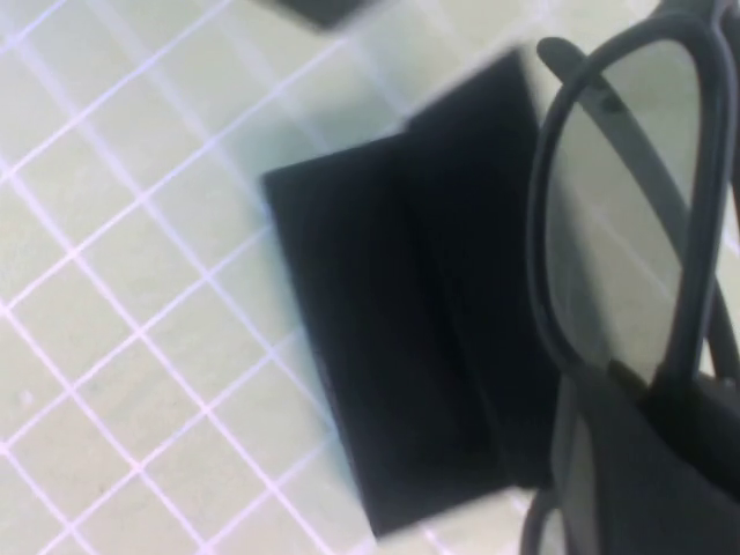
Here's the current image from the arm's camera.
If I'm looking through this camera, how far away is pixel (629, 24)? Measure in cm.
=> Approx. 33.9 centimetres
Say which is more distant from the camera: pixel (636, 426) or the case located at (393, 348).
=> The case located at (393, 348)
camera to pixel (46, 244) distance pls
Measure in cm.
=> Approx. 32.6 centimetres
